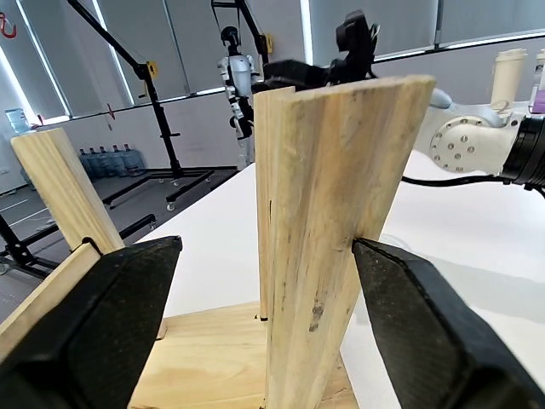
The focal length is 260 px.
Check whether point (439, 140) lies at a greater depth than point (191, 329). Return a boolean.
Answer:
false
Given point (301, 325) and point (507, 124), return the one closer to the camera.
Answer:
point (301, 325)
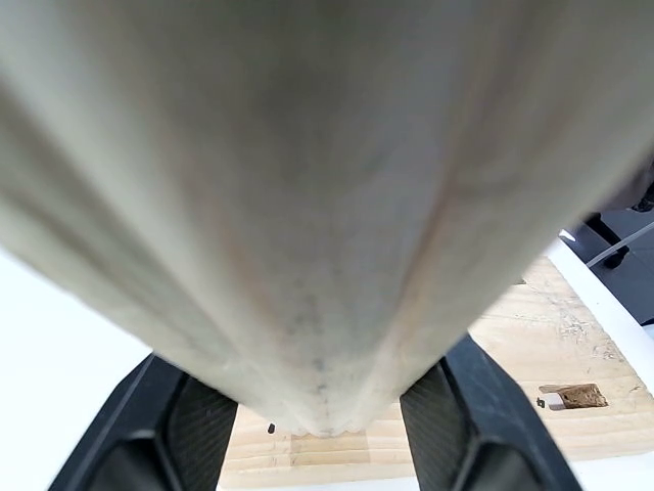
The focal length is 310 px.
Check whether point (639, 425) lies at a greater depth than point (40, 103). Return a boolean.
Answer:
true
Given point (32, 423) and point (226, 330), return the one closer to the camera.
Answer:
point (226, 330)
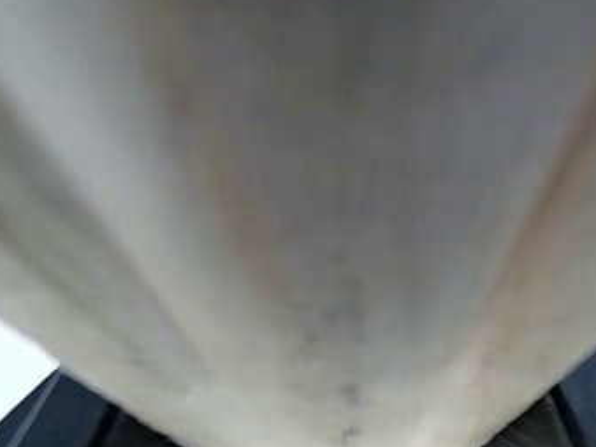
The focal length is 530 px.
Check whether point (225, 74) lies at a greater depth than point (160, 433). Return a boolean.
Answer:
false
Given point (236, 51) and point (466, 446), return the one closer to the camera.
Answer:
point (236, 51)
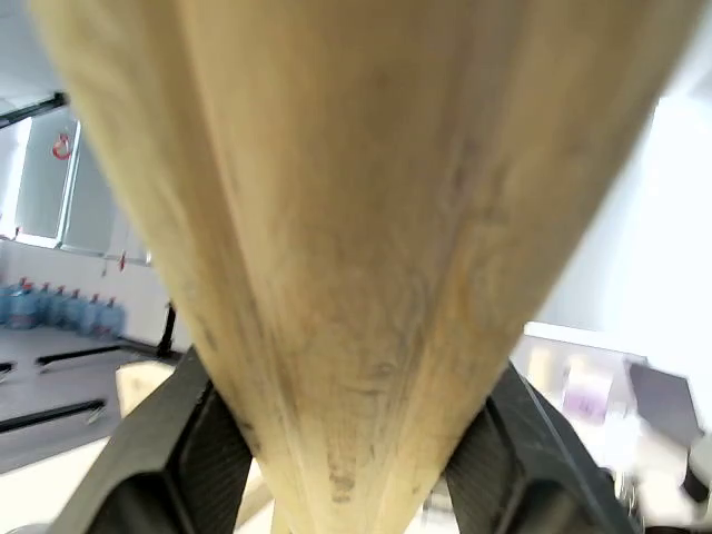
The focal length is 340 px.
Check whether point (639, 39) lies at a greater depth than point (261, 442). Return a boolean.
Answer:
false
